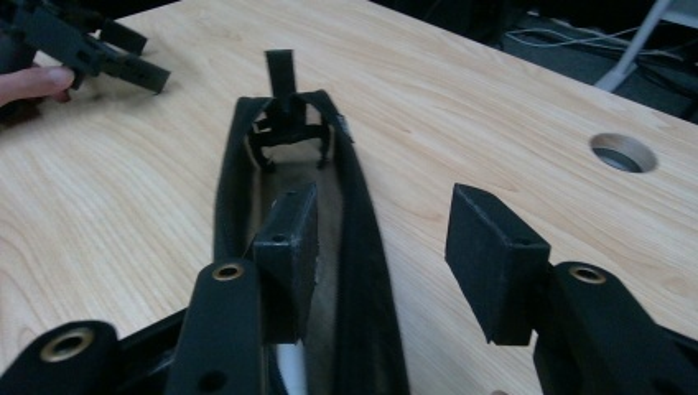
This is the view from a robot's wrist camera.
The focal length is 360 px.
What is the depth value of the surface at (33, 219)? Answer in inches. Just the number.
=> 9.6
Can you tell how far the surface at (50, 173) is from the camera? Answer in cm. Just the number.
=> 27.3
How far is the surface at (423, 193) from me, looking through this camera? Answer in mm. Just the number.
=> 260
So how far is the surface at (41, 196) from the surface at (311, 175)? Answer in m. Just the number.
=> 0.196
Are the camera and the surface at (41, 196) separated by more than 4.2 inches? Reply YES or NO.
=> YES
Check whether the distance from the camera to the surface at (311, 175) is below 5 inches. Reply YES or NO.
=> NO
